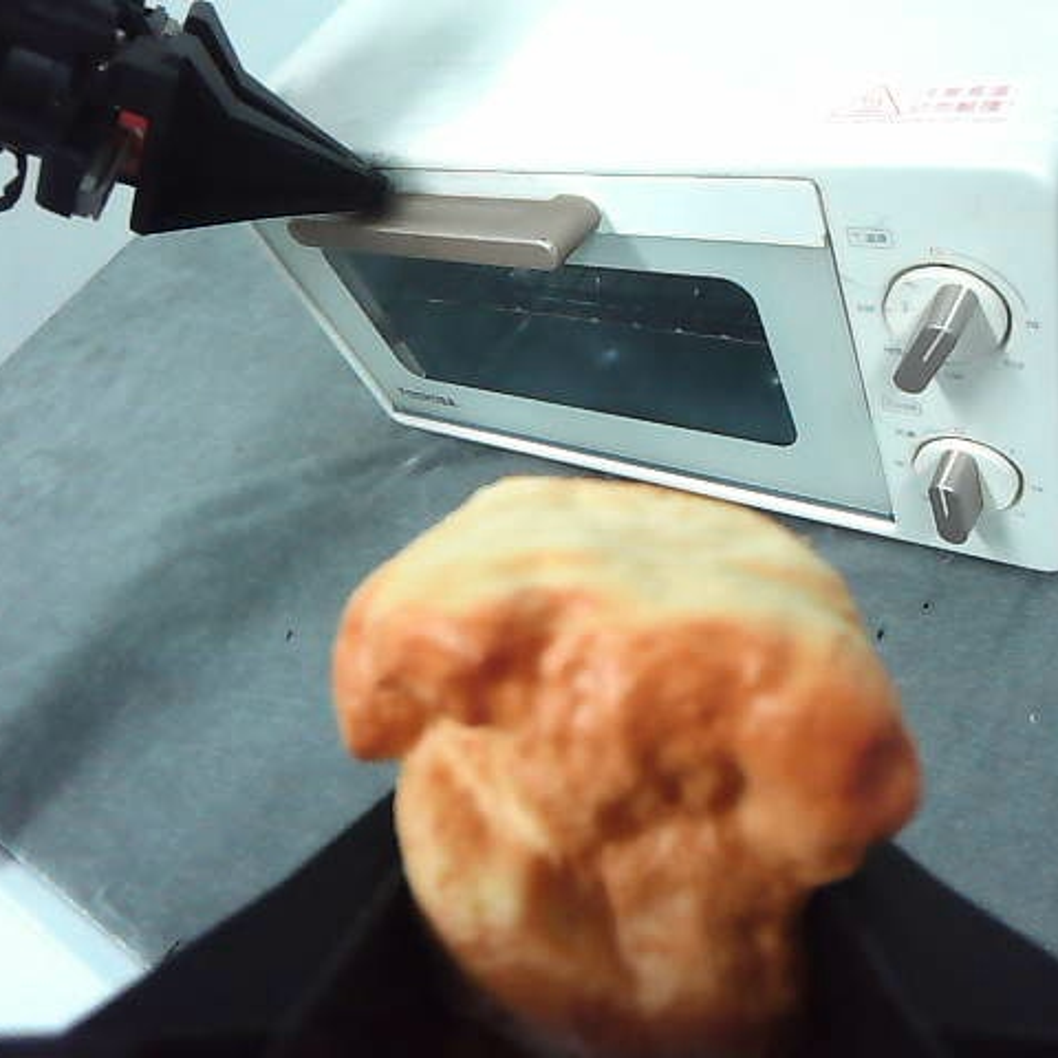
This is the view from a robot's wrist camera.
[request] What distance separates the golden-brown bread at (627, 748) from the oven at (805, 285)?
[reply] Roughly 25.9 centimeters.
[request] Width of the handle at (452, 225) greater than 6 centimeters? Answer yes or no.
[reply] no
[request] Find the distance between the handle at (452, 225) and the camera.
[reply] Roughly 34.6 centimeters.
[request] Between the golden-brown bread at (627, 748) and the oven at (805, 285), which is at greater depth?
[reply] The oven sits farther back.
